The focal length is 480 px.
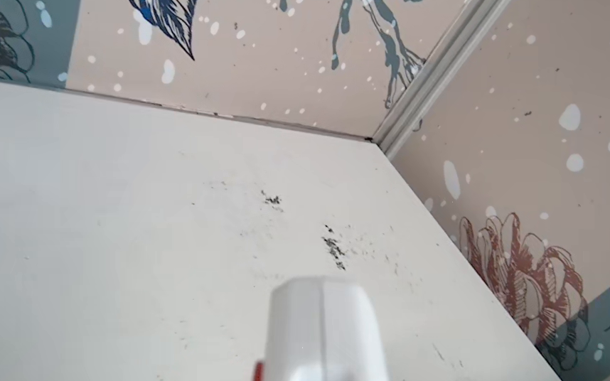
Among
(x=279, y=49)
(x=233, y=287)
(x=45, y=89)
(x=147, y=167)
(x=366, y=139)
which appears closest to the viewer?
(x=233, y=287)

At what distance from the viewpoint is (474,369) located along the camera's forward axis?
0.55 meters

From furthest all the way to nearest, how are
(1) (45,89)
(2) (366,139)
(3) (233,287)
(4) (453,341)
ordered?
1. (2) (366,139)
2. (4) (453,341)
3. (1) (45,89)
4. (3) (233,287)

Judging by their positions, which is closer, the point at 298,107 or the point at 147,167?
the point at 147,167

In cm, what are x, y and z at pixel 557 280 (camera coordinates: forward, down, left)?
(70.8, 12.8, -37.8)

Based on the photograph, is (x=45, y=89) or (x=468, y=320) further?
(x=468, y=320)

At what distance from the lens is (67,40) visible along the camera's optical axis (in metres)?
0.52

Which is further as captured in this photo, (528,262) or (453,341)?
(528,262)

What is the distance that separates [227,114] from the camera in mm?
698

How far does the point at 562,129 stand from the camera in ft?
2.34

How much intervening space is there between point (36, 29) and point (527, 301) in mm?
733

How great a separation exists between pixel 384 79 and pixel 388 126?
0.10m

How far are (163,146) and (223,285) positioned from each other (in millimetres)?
180

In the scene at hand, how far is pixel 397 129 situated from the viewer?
0.91 m

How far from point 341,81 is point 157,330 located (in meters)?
0.53

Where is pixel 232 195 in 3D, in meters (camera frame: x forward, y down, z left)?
(0.538, 0.007, 0.081)

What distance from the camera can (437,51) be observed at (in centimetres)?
84.3

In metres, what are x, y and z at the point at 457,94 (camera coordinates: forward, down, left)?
(0.839, -0.151, -0.262)

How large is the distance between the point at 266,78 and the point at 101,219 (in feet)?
1.17

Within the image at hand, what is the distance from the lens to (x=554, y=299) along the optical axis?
709 millimetres

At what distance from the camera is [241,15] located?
61.6 cm

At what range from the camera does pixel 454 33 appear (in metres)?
0.82

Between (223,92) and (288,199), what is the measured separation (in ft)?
0.60
